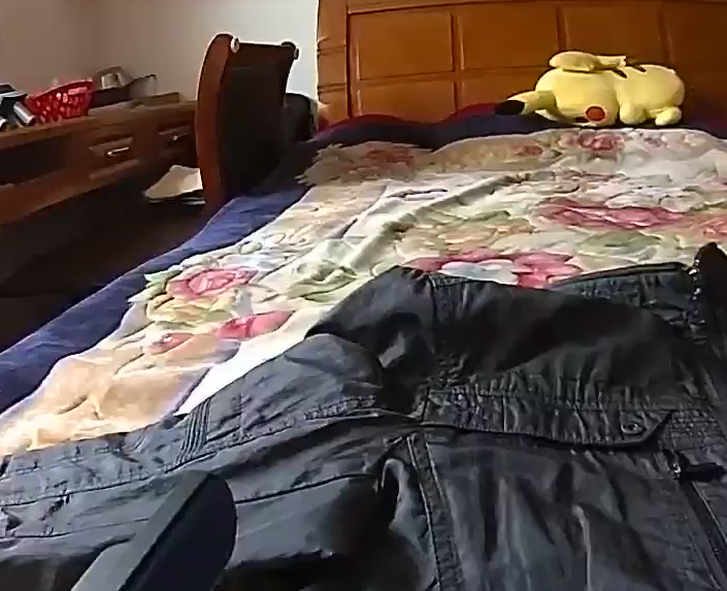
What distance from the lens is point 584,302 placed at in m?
0.388

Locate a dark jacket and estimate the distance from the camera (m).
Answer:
(565, 520), 0.256 m

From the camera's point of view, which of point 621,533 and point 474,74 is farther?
point 474,74

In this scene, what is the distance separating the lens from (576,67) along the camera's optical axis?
1.505 metres

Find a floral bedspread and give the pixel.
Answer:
(617, 210)

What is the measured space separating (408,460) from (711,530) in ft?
0.476

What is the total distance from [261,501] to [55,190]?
50.81 inches

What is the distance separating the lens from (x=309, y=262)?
779mm

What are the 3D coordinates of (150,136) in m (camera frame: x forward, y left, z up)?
(1.714, 0.620, 0.441)

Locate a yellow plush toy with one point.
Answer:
[612,92]

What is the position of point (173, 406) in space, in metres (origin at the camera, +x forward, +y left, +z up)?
(0.445, 0.139, -0.078)

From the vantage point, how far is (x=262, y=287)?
2.316 ft

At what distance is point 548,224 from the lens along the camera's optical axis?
84.0 centimetres

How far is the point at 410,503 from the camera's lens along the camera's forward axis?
0.897 feet

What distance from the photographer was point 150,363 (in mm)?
527

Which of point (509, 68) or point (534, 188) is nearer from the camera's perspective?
point (534, 188)

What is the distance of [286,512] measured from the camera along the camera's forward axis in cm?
27.8

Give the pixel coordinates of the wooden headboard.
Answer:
(555, 35)

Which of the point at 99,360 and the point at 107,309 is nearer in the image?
the point at 99,360

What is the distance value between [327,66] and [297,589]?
177.4 cm

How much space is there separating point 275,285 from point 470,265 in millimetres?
217
